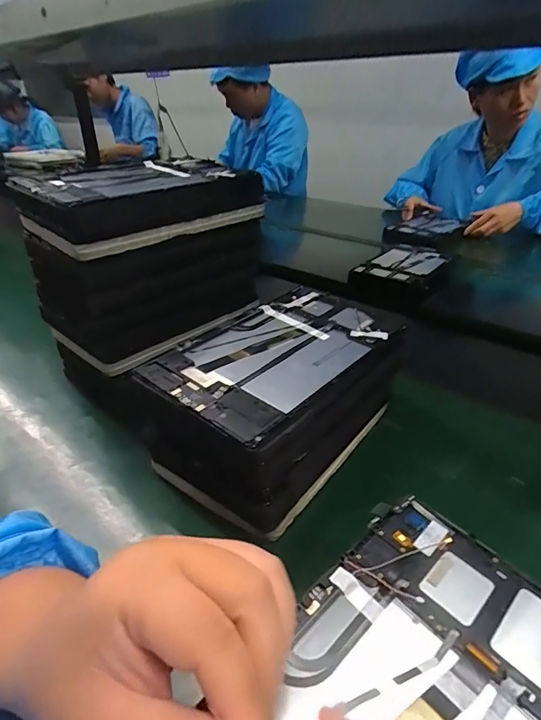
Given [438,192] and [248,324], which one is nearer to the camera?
[248,324]

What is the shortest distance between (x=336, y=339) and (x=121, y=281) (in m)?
0.231

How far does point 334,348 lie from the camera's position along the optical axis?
411 millimetres

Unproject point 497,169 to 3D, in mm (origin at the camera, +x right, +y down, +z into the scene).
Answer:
(721, -606, 1341)

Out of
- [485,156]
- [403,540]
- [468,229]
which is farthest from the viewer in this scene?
[485,156]

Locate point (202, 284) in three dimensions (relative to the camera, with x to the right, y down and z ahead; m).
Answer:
(-0.086, -0.095, 0.533)

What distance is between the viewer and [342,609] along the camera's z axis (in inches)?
8.43

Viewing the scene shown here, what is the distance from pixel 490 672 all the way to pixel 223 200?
47.7 centimetres

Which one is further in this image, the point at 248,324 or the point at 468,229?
the point at 468,229

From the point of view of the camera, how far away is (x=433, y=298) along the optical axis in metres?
0.956

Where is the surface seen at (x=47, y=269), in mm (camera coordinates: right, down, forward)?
(-256, -104, 484)

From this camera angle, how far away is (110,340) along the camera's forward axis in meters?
0.485

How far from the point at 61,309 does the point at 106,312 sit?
8.5cm

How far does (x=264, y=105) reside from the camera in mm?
1842

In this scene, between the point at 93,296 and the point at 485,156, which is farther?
the point at 485,156

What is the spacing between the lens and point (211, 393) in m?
0.346

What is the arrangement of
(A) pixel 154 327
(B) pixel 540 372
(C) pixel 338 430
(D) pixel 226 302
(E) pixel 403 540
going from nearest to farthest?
(E) pixel 403 540 → (C) pixel 338 430 → (A) pixel 154 327 → (D) pixel 226 302 → (B) pixel 540 372

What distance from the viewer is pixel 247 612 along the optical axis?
14.7 cm

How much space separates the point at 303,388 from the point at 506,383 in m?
0.507

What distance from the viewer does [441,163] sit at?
1458 mm

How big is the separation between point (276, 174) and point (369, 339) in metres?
1.633

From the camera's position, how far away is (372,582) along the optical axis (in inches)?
8.81

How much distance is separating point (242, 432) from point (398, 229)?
3.436 feet
